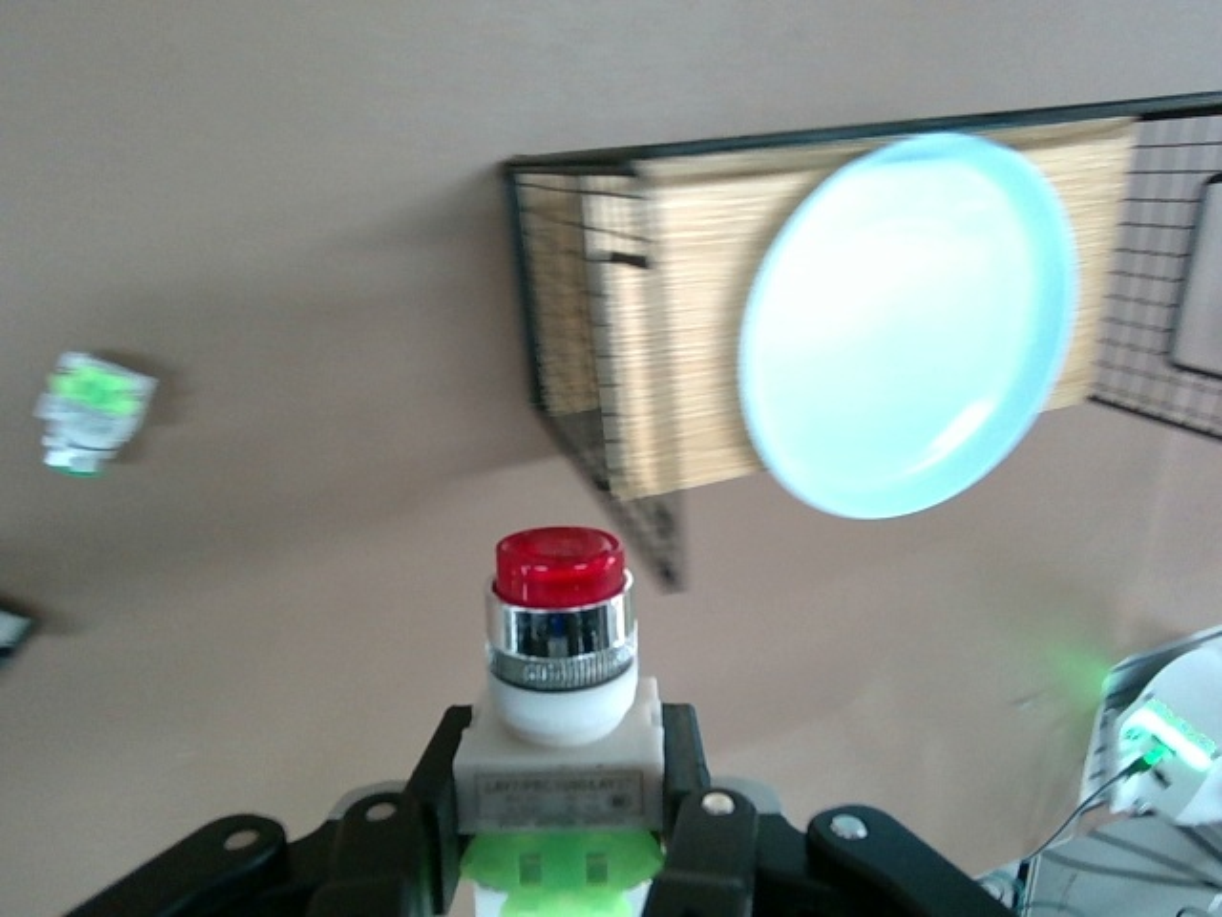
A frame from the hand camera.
How far should the jaws open to grab the red button located at (562, 564) (cm)?
approximately 2.2 cm

How far is the plate located at (909, 316) located from the red button located at (562, 564) (cm)?
approximately 29.7 cm

